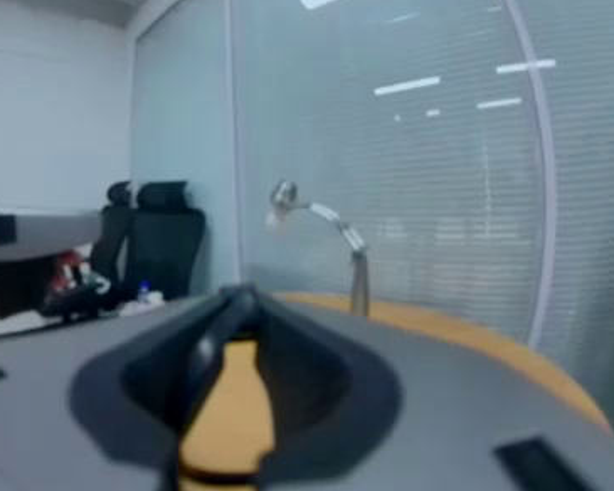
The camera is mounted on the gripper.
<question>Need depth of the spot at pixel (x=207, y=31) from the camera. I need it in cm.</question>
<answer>94.9 centimeters</answer>
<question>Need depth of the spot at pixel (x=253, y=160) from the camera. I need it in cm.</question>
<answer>99.4 centimeters</answer>
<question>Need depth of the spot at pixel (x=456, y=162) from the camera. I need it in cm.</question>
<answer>68.6 centimeters</answer>
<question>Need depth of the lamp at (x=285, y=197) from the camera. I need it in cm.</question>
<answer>52.6 centimeters</answer>
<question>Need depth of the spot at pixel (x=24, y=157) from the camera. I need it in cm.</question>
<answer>93.8 centimeters</answer>
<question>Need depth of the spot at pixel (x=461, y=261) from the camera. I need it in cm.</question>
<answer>74.4 centimeters</answer>
